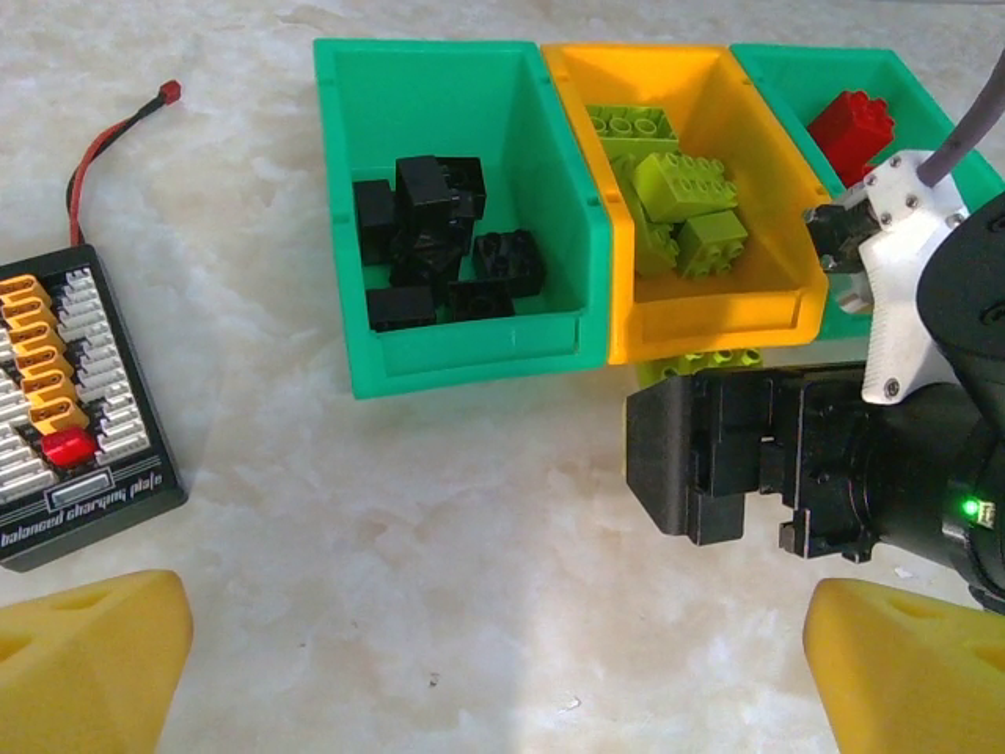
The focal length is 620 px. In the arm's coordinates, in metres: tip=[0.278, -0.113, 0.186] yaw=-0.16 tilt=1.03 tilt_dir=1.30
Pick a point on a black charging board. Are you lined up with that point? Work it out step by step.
Black charging board: at (71, 409)
Where the gripper would land if lowered vertically: (415, 705)
Error right in the image ≈ -0.150 m
Error up in the image ≈ 0.102 m
Image right, in the arm's axes = (cos(yaw), sin(yaw)) = (cos(-0.16), sin(-0.16)) = (0.987, -0.159)
Image up, in the arm's axes = (-sin(yaw), cos(yaw)) = (0.159, 0.987)
Move = error right × image right + error up × image up = -0.150 × (0.987, -0.159) + 0.102 × (0.159, 0.987) = (-0.132, 0.125) m
Target = tip + move = (0.278, -0.113) + (-0.132, 0.125) = (0.146, 0.012) m
Length of the move = √((-0.132)² + 0.125²) = 0.182 m
Lined up (within 0.02 m)? 0.182 ≥ 0.02, so no
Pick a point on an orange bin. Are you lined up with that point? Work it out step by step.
Orange bin: at (707, 314)
Where the gripper would land if lowered vertically: (415, 705)
Error right in the image ≈ 0.125 m
Error up in the image ≈ 0.166 m
Image right, in the arm's axes = (cos(yaw), sin(yaw)) = (cos(-0.16), sin(-0.16)) = (0.987, -0.159)
Image up, in the arm's axes = (-sin(yaw), cos(yaw)) = (0.159, 0.987)
Move = error right × image right + error up × image up = 0.125 × (0.987, -0.159) + 0.166 × (0.159, 0.987) = (0.150, 0.144) m
Target = tip + move = (0.278, -0.113) + (0.150, 0.144) = (0.428, 0.031) m
Length of the move = √(0.150² + 0.144²) = 0.208 m
Lined up (within 0.02 m)? 0.208 ≥ 0.02, so no
